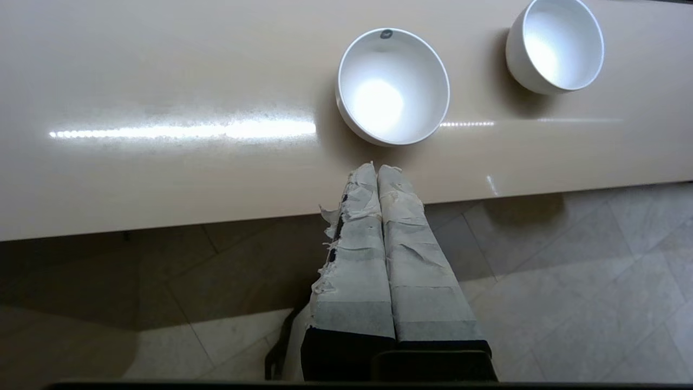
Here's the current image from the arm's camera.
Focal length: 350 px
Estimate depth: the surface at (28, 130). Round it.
30 cm.
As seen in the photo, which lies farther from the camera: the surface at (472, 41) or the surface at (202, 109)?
The surface at (472, 41).
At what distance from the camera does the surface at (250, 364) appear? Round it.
119 cm.
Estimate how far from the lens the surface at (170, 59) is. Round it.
34 cm.
